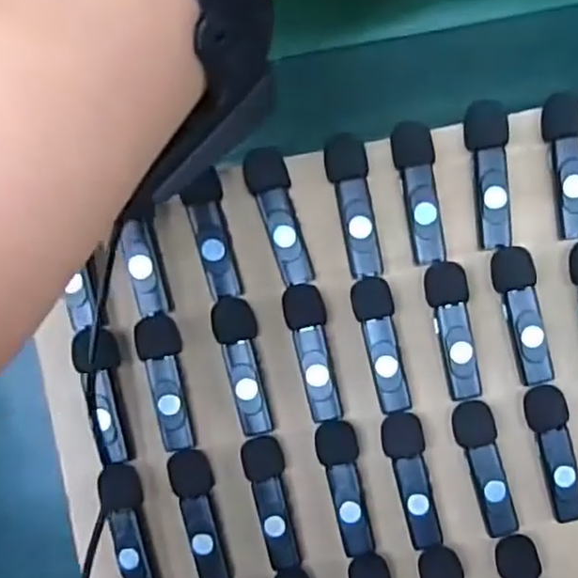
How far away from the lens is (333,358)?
1.058 ft

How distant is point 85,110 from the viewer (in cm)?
17.6

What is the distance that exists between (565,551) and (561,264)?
0.452 ft

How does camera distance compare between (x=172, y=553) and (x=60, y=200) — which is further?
(x=172, y=553)

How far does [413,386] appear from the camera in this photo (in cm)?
31.5

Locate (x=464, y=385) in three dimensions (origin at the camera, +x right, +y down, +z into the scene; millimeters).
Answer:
(82, 45, 301)

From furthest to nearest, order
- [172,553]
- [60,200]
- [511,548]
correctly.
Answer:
[172,553] > [511,548] > [60,200]

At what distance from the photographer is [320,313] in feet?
1.043

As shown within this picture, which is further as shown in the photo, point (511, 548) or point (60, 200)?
point (511, 548)

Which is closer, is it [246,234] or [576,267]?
[576,267]

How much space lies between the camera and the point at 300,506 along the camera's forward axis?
318mm

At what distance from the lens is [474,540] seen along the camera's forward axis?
0.985 ft

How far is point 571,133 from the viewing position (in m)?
0.303

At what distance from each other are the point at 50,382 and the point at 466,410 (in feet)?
0.671

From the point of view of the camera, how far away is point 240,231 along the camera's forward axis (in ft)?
1.119

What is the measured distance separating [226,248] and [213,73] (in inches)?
4.71

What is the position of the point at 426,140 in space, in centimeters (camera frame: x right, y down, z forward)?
(6.4, -6.7, 31.7)

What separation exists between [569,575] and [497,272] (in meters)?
0.150

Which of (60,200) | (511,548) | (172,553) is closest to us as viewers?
(60,200)

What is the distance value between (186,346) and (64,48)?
7.39 inches

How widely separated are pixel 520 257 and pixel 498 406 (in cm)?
7.1

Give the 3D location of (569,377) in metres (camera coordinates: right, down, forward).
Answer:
(0.134, 0.042, 0.303)

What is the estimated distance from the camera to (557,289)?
1.010ft
